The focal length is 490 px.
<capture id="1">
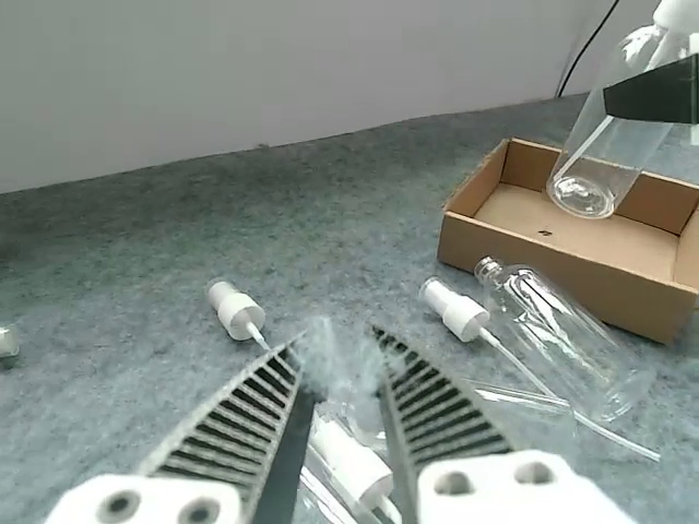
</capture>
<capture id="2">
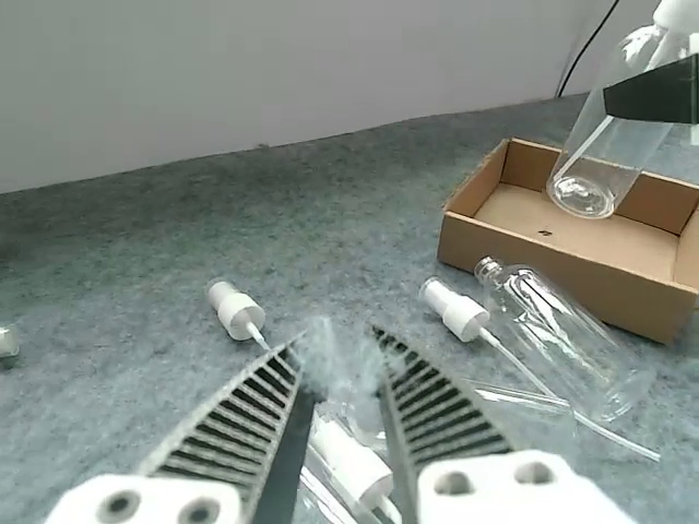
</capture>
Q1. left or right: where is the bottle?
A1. Right

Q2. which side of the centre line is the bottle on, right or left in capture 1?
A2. Right

